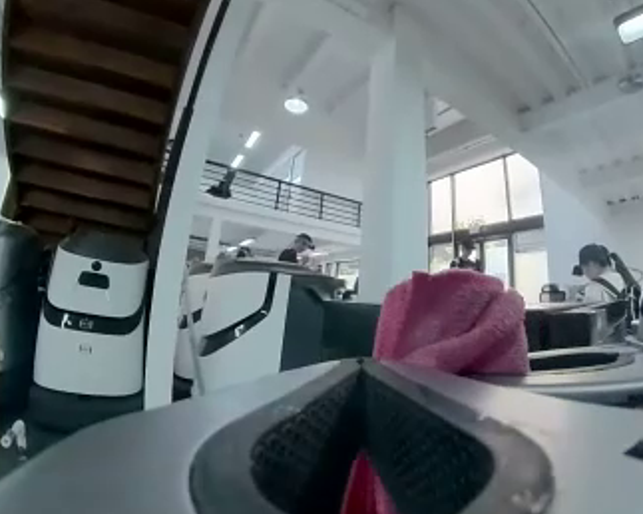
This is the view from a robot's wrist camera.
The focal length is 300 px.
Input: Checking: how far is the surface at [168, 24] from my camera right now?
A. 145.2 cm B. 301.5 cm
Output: A.
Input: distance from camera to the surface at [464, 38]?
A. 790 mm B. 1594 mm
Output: B.
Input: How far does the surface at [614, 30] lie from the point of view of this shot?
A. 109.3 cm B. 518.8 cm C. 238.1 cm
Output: A.
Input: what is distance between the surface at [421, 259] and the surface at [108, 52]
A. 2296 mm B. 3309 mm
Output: A.
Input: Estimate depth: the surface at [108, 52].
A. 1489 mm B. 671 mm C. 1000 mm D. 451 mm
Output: A.
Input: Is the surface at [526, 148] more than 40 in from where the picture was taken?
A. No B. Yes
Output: B.
